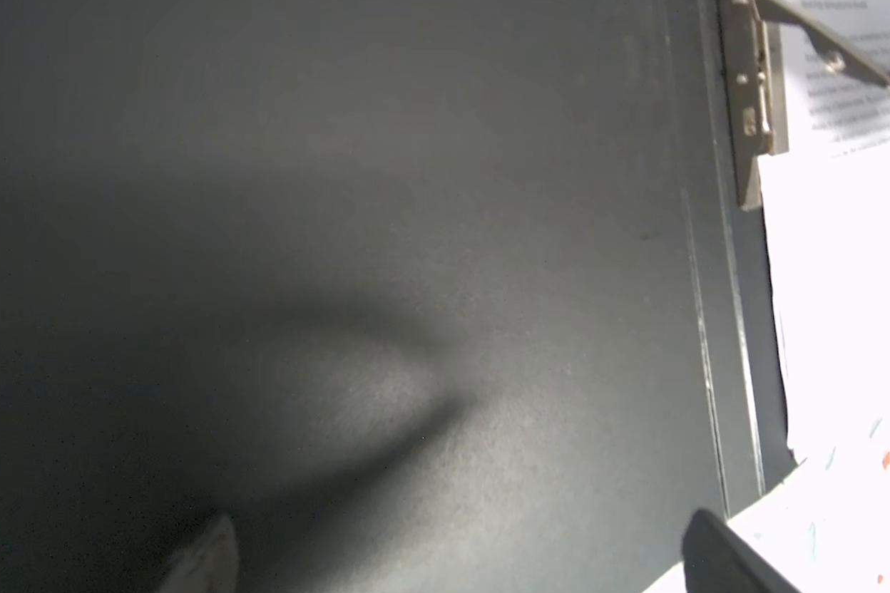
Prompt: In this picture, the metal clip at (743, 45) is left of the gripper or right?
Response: right

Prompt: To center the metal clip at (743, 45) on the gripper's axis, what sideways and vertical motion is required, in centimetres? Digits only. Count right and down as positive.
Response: (10.2, -7.7)

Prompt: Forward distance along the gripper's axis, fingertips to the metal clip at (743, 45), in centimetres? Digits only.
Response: 11.9

